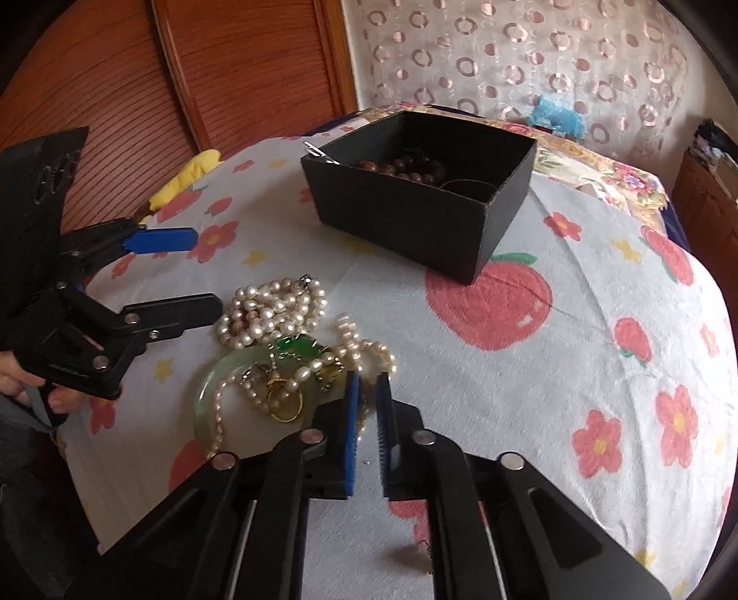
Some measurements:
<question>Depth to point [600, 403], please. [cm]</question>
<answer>approx. 10.3 centimetres</answer>
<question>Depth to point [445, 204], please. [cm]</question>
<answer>approx. 12.4 centimetres</answer>
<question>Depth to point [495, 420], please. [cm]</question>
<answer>approx. 11.2 centimetres</answer>
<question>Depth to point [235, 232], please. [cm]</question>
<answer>approx. 22.6 centimetres</answer>
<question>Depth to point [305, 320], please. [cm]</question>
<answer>approx. 15.1 centimetres</answer>
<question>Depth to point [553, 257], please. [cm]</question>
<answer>approx. 16.2 centimetres</answer>
